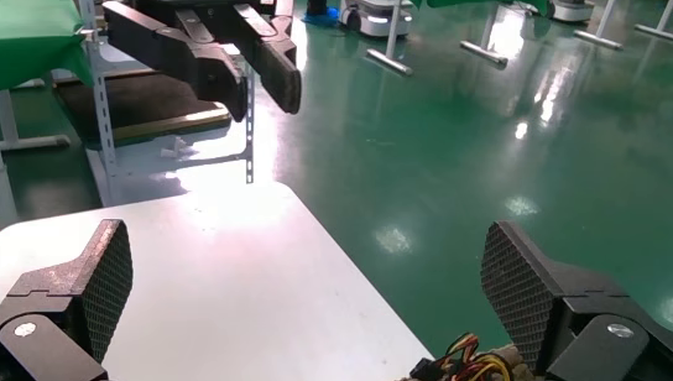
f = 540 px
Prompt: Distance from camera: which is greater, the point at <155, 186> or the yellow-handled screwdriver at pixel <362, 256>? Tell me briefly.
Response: The camera can't see the yellow-handled screwdriver from here.

Prompt: What's the camera depth reading for the point at <416, 124>? Use a full sentence.
Response: The z-distance from the camera to the point at <416, 124> is 2.97 metres.

Prompt: Checking: how far is the point at <319, 355> from my camera right now? Use a full sentence.
Response: From the lens, the point at <319, 355> is about 0.75 metres away.

